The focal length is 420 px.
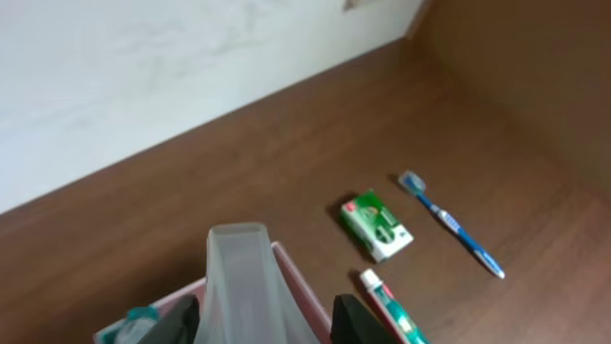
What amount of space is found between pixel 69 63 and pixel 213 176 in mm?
240

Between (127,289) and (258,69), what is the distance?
35.2 centimetres

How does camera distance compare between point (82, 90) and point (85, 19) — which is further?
point (82, 90)

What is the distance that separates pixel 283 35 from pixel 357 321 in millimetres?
565

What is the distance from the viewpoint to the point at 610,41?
2.058 ft

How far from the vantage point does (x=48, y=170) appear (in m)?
0.48

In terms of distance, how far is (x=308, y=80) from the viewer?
73.1 centimetres

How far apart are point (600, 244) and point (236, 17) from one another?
633 millimetres

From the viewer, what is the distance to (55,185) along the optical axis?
19.96 inches

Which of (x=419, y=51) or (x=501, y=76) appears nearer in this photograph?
(x=501, y=76)

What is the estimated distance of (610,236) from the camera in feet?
2.24

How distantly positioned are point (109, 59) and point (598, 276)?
2.347 feet

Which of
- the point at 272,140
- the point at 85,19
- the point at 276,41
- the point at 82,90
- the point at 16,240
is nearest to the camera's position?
the point at 85,19

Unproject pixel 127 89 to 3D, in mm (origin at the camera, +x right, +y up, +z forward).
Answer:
(-207, 97, 470)

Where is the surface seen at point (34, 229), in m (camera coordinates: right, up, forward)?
(-0.327, -0.069, 0.475)

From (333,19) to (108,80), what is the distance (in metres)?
0.36

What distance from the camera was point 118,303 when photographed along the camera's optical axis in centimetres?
45.2

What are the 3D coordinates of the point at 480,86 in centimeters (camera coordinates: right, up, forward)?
(32.7, 16.0, 80.6)

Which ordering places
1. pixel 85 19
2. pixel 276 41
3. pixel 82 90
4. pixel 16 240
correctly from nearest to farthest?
pixel 85 19
pixel 82 90
pixel 16 240
pixel 276 41

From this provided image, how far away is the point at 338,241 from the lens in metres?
0.56

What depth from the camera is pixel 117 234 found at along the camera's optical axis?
496 millimetres

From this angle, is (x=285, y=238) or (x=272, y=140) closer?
(x=285, y=238)

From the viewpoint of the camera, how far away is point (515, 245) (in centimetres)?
63.0
